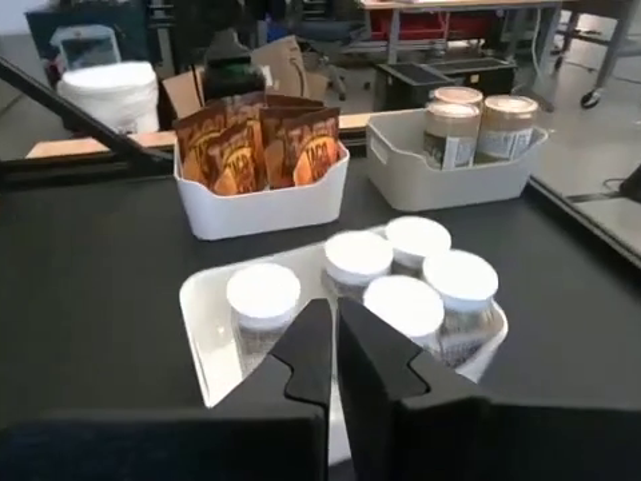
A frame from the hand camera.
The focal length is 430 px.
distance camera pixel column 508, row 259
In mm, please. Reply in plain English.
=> Pixel column 508, row 259 lies at roughly 465mm from the camera.
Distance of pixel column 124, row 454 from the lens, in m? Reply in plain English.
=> The distance from the camera to pixel column 124, row 454 is 0.034m.
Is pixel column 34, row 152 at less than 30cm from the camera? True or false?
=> false
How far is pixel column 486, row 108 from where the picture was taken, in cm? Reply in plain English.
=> The camera sees pixel column 486, row 108 at a depth of 51.9cm.
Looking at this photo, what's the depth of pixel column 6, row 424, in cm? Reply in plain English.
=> The distance between the lens and pixel column 6, row 424 is 29.6cm.
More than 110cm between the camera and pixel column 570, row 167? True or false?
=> true
